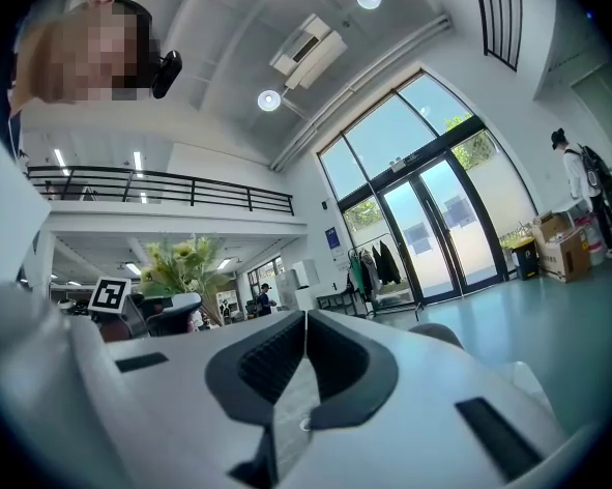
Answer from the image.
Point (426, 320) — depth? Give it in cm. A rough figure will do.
around 190 centimeters
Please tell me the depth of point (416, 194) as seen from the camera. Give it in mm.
around 2531 millimeters
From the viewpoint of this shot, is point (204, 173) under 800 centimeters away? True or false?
true
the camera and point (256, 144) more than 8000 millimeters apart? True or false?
false
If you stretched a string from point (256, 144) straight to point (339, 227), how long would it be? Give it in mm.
around 3714 millimeters
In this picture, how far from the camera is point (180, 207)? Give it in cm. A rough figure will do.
around 223 centimeters
